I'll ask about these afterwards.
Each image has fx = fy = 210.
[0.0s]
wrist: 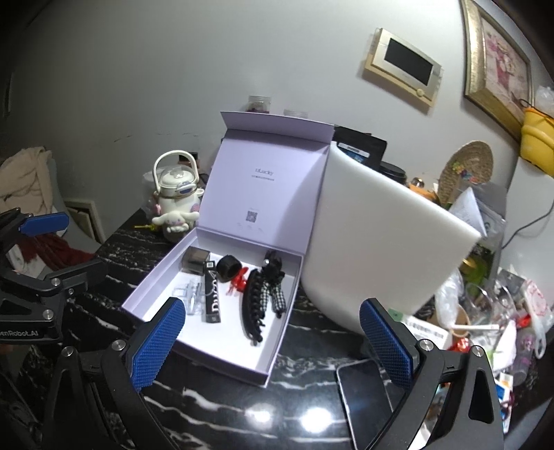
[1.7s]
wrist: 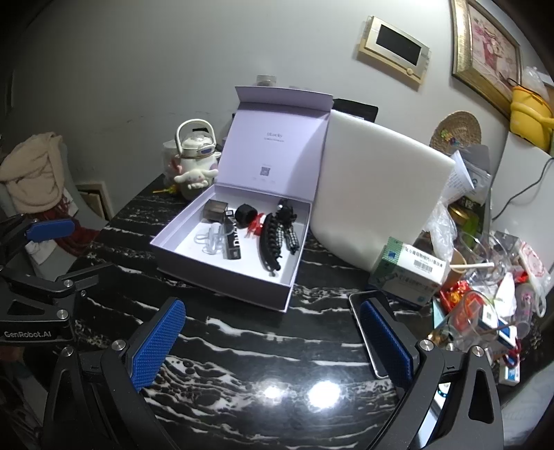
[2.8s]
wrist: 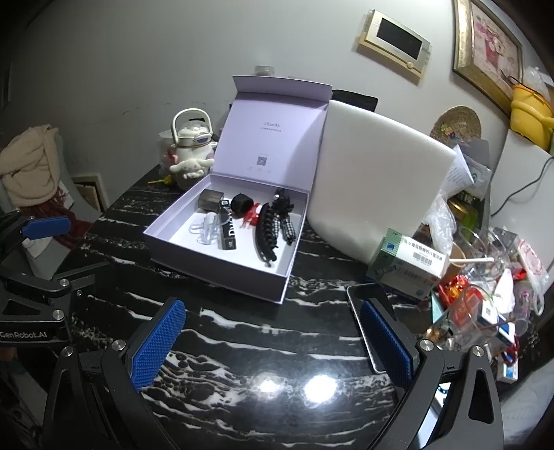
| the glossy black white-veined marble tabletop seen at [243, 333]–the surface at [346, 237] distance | 237 mm |
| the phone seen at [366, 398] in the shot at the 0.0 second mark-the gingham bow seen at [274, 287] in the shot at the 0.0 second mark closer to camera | the phone |
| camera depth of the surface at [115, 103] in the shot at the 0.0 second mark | 490 mm |
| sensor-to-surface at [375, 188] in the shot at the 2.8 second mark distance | 294 mm |
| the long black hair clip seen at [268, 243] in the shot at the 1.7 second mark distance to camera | 367 mm |
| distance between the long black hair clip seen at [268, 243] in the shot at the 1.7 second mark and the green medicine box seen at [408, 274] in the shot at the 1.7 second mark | 238 mm |
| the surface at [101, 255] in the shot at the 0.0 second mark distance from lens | 376 mm |
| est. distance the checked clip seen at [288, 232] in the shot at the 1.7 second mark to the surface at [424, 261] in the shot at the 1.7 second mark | 249 mm |
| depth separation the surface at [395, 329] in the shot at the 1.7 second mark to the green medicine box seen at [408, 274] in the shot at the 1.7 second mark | 200 mm |
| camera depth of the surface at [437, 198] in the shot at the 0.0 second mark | 457 mm |
